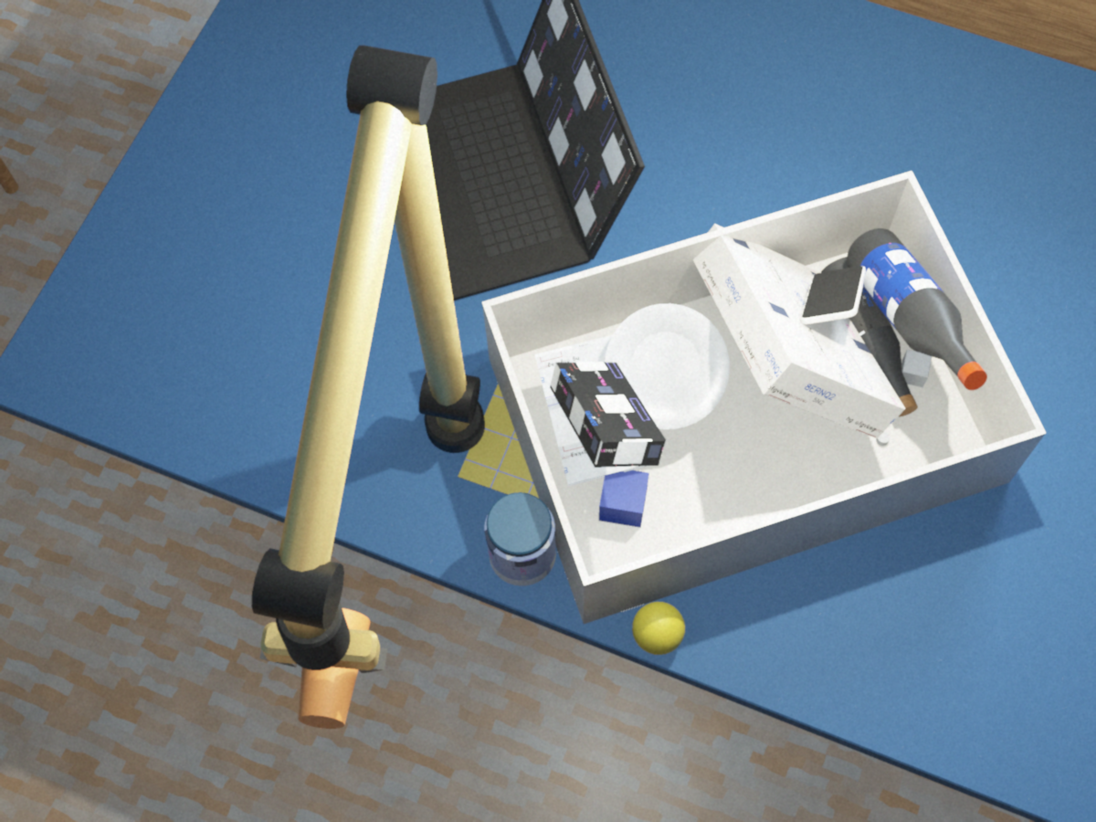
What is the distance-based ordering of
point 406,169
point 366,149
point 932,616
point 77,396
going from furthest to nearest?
point 77,396 → point 932,616 → point 406,169 → point 366,149

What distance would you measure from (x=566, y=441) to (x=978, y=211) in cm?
71.5

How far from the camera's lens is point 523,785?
248.8 centimetres

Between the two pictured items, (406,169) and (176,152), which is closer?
(406,169)

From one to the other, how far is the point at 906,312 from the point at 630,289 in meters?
0.366

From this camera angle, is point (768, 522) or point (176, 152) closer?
point (768, 522)

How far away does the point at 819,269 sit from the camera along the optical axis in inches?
83.75

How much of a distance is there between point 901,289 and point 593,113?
1.591 feet

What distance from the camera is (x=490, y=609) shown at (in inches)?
102.76

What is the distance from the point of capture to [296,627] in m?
1.383

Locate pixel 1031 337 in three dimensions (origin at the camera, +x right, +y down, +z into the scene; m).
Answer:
(0.671, -0.102, 2.082)

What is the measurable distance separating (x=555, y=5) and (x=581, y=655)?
1.095m

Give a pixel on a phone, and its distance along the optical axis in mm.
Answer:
(833,295), 1918 mm

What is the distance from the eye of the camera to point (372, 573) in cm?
264.1

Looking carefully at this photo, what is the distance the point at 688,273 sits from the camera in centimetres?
203.0

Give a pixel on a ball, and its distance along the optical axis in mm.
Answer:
(658,628), 1858 mm

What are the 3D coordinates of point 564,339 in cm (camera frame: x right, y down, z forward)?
(2.4, -10.0, 208.6)

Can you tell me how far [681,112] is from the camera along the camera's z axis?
88.26 inches

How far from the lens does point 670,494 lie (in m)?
1.995
